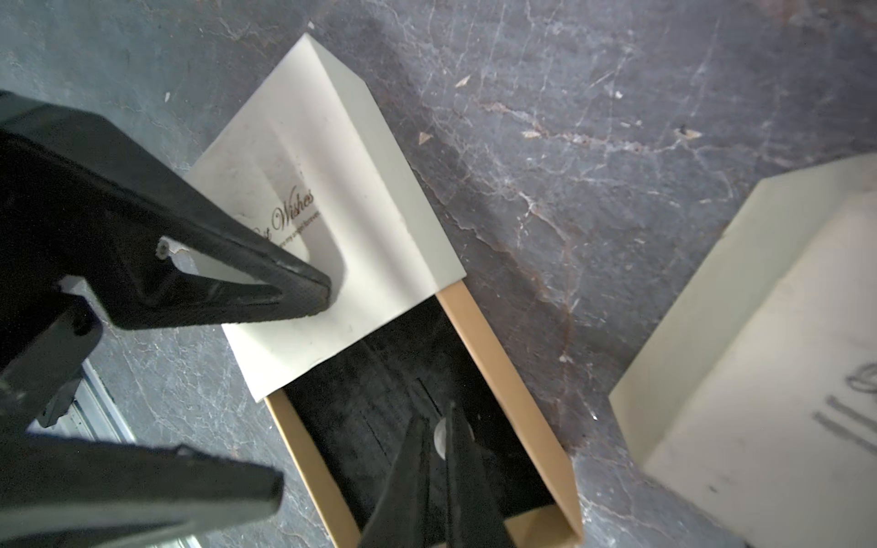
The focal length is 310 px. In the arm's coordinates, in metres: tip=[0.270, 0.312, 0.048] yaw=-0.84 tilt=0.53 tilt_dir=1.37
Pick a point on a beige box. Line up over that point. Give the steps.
Beige box: at (744, 404)
Spot straight below the gripper: (449, 413)
Gap right in the image ≈ 0.075 m
Gap up in the image ≈ 0.023 m
Image right, in the arm's axes = (cos(yaw), sin(yaw)) = (cos(-0.84), sin(-0.84)) = (0.667, -0.745)
Image up, in the arm's axes = (-sin(yaw), cos(yaw)) = (0.745, 0.667)
Move = gap right × image right + gap up × image up = 0.075 × (0.667, -0.745) + 0.023 × (0.745, 0.667) = (0.067, -0.041) m
New position = tip + move = (0.270, 0.312) + (0.067, -0.041) = (0.337, 0.271) m
Distance to move = √(0.067² + (-0.041)²) = 0.079 m
Already lined up (within 0.02 m)? 0.079 ≥ 0.02, so no
